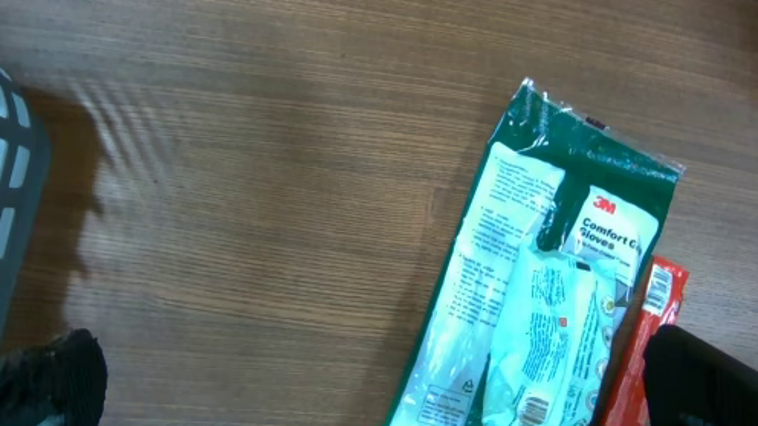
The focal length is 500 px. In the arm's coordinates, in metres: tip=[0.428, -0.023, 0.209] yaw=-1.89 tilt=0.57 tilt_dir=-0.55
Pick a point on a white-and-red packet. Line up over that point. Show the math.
White-and-red packet: at (631, 414)
Where the gripper would land: (334, 269)
Gap right in the picture ≈ 0.044 m
Gap up in the picture ≈ -0.008 m
Picture right, in the arm's axes = (cos(yaw), sin(yaw)) = (cos(-1.89), sin(-1.89)) = (-0.314, -0.949)
Picture up, in the arm's axes = (-sin(yaw), cos(yaw)) = (0.949, -0.314)
Move = gap right · picture right + gap up · picture up = 0.044 · (-0.314, -0.949) + (-0.008) · (0.949, -0.314) = (-0.021, -0.039) m
New position = tip + move = (0.428, -0.023) + (-0.021, -0.039) = (0.407, -0.062) m
Length of the move = √((-0.021)² + (-0.039)²) = 0.044 m
Already lined up (within 0.02 m)? 0.044 ≥ 0.02, so no
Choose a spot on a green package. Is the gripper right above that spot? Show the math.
Green package: at (570, 187)
Where the gripper would land: (334, 269)
Gap right in the picture ≈ 0.153 m
Gap up in the picture ≈ 0.055 m
Picture right, in the arm's axes = (cos(yaw), sin(yaw)) = (cos(-1.89), sin(-1.89)) = (-0.314, -0.949)
Picture up, in the arm's axes = (-sin(yaw), cos(yaw)) = (0.949, -0.314)
Move = gap right · picture right + gap up · picture up = 0.153 · (-0.314, -0.949) + 0.055 · (0.949, -0.314) = (0.004, -0.162) m
New position = tip + move = (0.428, -0.023) + (0.004, -0.162) = (0.432, -0.185) m
Length of the move = √(0.004² + (-0.162)²) = 0.162 m
Lined up (within 0.02 m)? 0.162 ≥ 0.02, so no
